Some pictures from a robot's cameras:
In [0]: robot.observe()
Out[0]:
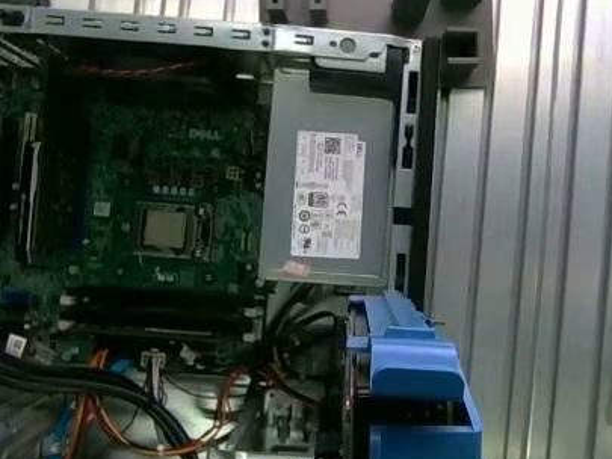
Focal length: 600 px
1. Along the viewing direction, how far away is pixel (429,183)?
Roughly 35.6 centimetres from the viewpoint.
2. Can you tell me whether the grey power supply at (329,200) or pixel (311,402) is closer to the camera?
The grey power supply at (329,200) is in front.
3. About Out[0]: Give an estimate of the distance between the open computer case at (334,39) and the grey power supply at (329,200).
It comes to 9.7 centimetres.
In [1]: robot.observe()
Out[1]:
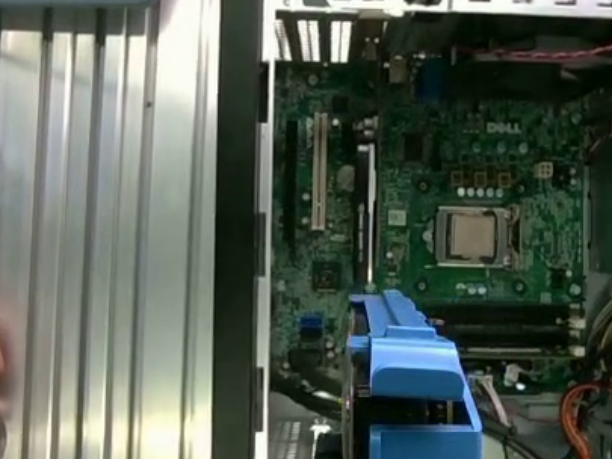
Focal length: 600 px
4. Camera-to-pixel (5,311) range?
Roughly 47.5 centimetres.
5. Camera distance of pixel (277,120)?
45.0 centimetres, roughly.
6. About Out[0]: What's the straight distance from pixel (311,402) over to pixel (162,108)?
Approximately 27.5 centimetres.
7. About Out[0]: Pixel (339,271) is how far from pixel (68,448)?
They're about 26.0 centimetres apart.
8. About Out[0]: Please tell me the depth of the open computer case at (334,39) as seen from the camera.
Estimated at 35.8 centimetres.
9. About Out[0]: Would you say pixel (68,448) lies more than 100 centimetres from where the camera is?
no
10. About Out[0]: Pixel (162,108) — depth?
It's about 52.1 centimetres away.
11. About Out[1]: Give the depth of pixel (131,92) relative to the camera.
Approximately 47.4 centimetres.
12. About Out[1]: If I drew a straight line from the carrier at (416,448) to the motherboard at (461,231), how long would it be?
About 34.5 centimetres, straight-line.
